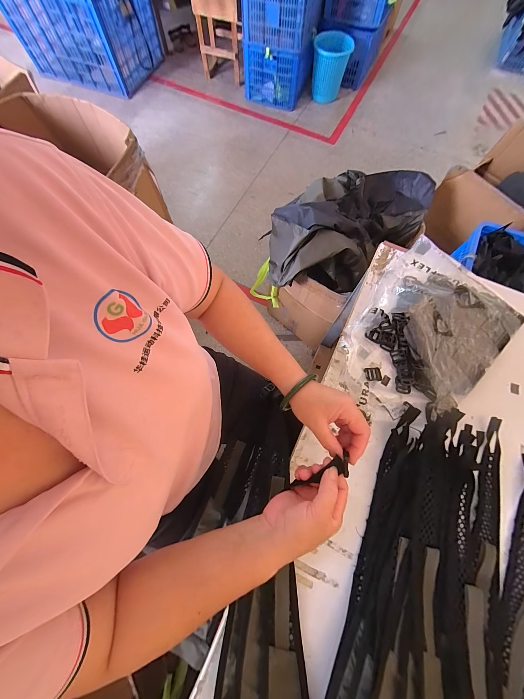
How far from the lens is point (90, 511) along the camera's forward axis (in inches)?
7.85

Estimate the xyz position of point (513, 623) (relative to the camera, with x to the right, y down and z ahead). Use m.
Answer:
(0.369, 0.401, 0.364)

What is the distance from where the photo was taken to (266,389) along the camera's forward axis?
511 millimetres

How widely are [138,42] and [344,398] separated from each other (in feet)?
8.922

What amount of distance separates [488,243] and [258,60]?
76.79 inches

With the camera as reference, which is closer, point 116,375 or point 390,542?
point 116,375

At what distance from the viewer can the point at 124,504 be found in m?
0.229

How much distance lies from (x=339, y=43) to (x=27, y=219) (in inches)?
102.21

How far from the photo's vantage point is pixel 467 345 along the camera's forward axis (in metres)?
0.471

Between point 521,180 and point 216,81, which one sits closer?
point 521,180

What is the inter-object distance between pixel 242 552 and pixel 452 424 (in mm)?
372

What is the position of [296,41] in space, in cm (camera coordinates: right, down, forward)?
(20.9, -187.3, 151.1)

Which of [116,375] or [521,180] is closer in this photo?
[116,375]

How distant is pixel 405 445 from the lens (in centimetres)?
43.1

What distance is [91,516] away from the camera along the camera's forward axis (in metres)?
0.200

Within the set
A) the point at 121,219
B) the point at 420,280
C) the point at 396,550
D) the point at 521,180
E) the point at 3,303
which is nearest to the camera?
the point at 3,303

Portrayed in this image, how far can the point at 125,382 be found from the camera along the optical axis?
0.215 meters

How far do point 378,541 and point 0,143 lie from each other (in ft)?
1.920

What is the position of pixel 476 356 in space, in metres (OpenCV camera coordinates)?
(0.407, 0.012, 0.471)

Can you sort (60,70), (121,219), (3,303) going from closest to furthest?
(3,303)
(121,219)
(60,70)

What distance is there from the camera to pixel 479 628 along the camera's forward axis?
351mm

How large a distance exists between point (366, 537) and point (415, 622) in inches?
3.95

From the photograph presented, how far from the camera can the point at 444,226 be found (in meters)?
0.992
